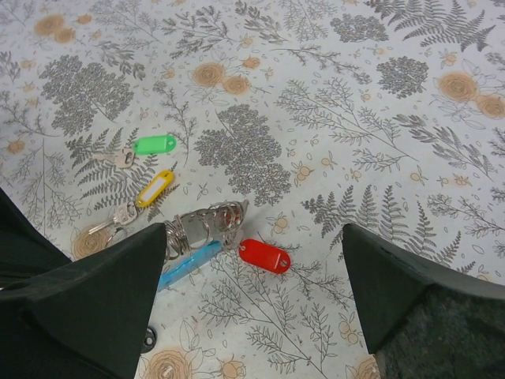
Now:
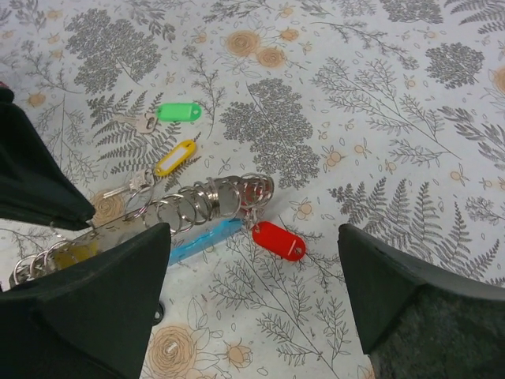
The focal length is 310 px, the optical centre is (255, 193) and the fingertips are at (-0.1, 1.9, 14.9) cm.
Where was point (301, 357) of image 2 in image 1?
[292, 365]
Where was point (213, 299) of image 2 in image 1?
[203, 319]
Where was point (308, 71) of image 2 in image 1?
[272, 94]
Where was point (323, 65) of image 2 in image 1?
[285, 87]
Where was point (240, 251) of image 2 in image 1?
[224, 270]
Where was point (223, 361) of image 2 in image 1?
[218, 377]
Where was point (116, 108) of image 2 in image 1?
[94, 147]
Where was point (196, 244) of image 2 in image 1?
[181, 268]
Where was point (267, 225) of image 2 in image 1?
[251, 242]
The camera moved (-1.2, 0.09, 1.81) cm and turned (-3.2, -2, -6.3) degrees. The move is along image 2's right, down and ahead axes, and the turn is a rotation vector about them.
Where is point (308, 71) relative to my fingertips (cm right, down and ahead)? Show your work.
Match in image 1: (272, 94)
Lens distortion: small
Without the rotation = (272, 94) rotated by (3.2, 2, 6.3) degrees = (295, 77)
Disparity in x = 295 − 308 = -13 px
Pixels from centre = 295 − 255 = 40 px
Depth = (focal length × move right − pixels from centre × move ahead) / disparity = (310 × (-1.2) − 40 × 1.81) / (-13) = (-372 − 72.4) / (-13) = -444.4 / (-13) = 34.2 cm
Right of the camera ≈ 6.0 cm
Down from the camera ≈ -13.5 cm
Offset = (right, down, depth) − fingertips = (6.0, -13.5, 34.2) − (-0.1, 1.9, 14.9) = (6.1, -15.4, 19.3) cm
Between the fingers? no
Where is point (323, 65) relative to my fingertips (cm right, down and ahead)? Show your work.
Match in image 1: (285, 87)
Lens distortion: small
Without the rotation = (285, 87) rotated by (3.2, 2, 6.3) degrees = (309, 71)
Disparity in x = 309 − 323 = -14 px
Pixels from centre = 309 − 255 = 54 px
Depth = (focal length × move right − pixels from centre × move ahead) / disparity = (310 × (-1.2) − 54 × 1.81) / (-14) = (-372 − 97.74) / (-14) = -469.74 / (-14) = 33.6 cm
Right of the camera ≈ 7.5 cm
Down from the camera ≈ -14.0 cm
Offset = (right, down, depth) − fingertips = (7.5, -14.0, 33.6) − (-0.1, 1.9, 14.9) = (7.6, -15.9, 18.7) cm
Between the fingers? no
